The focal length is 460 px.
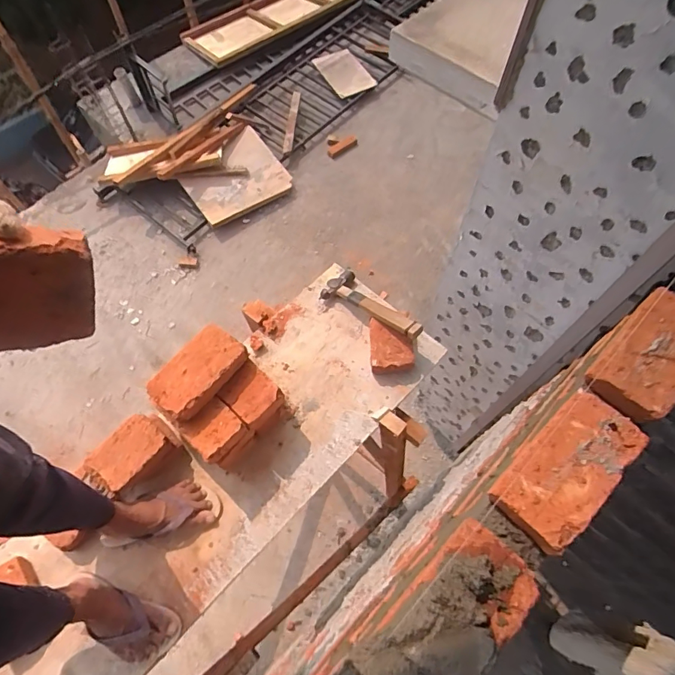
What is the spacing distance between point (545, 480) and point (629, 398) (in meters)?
0.169

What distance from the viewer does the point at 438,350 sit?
115.1 cm

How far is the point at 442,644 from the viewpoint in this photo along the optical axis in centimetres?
46.0

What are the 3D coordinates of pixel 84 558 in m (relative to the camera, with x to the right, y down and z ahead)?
(-0.533, 0.466, 0.959)

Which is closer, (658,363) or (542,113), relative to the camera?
(658,363)

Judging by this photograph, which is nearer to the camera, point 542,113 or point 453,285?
point 542,113

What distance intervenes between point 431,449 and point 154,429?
1.544 metres

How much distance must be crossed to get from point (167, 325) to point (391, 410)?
1914 millimetres

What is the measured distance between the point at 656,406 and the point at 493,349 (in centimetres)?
82.0

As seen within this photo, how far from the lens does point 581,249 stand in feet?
3.013

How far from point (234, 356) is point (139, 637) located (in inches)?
22.64

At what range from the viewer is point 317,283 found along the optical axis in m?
1.240

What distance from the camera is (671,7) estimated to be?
1.876 ft

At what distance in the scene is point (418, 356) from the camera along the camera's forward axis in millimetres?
1147

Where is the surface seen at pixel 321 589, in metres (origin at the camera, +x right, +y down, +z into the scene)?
(-0.070, 1.111, 2.009)

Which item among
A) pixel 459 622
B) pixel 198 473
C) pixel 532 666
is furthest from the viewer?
pixel 532 666

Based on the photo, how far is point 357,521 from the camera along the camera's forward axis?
6.854ft

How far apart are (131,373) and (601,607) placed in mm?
2428

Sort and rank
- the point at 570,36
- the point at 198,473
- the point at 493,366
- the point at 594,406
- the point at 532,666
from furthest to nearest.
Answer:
the point at 532,666, the point at 493,366, the point at 198,473, the point at 570,36, the point at 594,406

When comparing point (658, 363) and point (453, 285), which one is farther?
point (453, 285)

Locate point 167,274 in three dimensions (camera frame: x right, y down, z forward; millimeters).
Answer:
(-1016, -378, 2726)

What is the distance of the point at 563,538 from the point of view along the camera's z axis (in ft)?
1.732

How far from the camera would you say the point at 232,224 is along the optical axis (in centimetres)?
282.4
